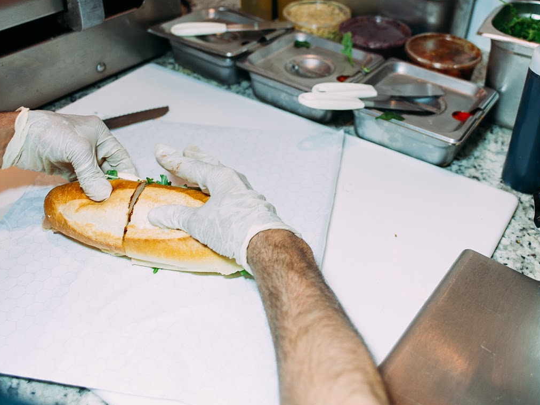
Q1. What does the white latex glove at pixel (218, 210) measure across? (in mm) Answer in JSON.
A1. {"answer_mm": 82}

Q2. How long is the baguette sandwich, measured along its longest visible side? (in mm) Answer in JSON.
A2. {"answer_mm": 222}

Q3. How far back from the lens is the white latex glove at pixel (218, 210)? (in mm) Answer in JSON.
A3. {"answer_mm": 625}

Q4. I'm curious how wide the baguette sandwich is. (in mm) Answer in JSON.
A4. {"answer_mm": 80}

